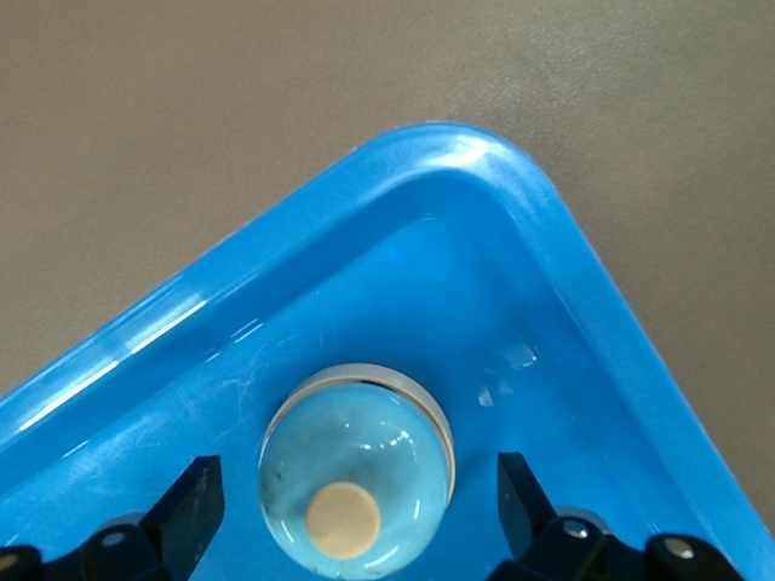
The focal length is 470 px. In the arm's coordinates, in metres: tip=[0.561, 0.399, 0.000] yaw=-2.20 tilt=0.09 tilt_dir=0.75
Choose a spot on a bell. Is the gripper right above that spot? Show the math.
Bell: pixel (357, 470)
Where the gripper would land: (359, 462)
Gap right in the image ≈ 0.005 m
Gap up in the image ≈ 0.015 m
Image right, in the arm's axes = (cos(yaw), sin(yaw)) = (cos(-2.20), sin(-2.20)) = (-0.589, -0.808)
Image up, in the arm's axes = (-sin(yaw), cos(yaw)) = (0.808, -0.589)
Move = gap right · image right + gap up · image up = 0.005 · (-0.589, -0.808) + 0.015 · (0.808, -0.589) = (0.009, -0.013) m
Target = tip + move = (0.561, 0.399) + (0.009, -0.013) = (0.570, 0.386) m
Distance to move = √(0.009² + (-0.013)²) = 0.016 m
Lined up (within 0.02 m)? 0.016 < 0.02, so yes
